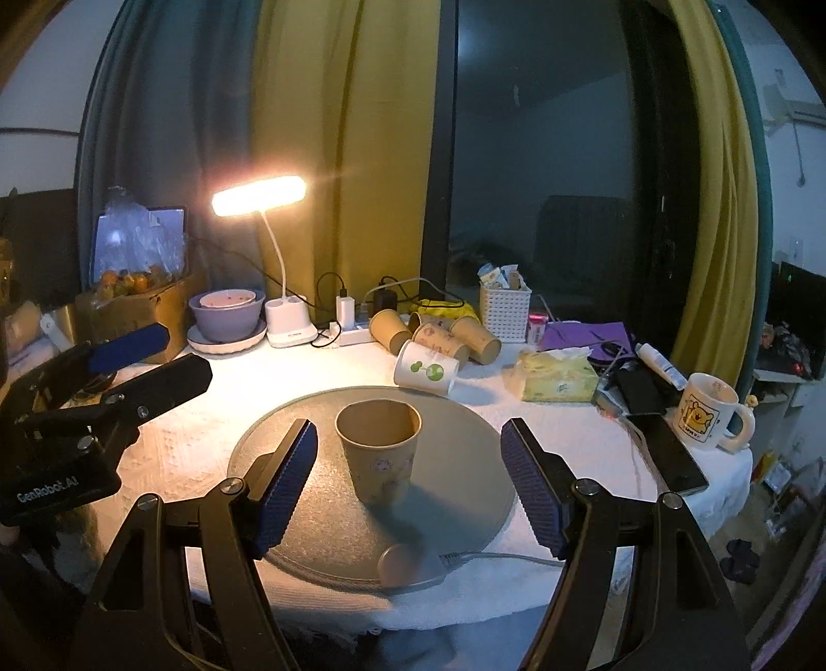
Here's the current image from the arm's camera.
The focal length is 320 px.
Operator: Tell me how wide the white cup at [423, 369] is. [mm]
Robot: 60mm
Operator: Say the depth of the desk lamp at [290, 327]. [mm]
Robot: It's about 624mm away.
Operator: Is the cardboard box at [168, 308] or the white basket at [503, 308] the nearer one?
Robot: The nearer one is the cardboard box.
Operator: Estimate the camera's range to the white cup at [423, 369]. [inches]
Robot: That's 17.5in.
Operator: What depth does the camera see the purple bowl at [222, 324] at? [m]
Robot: Its depth is about 0.520m.
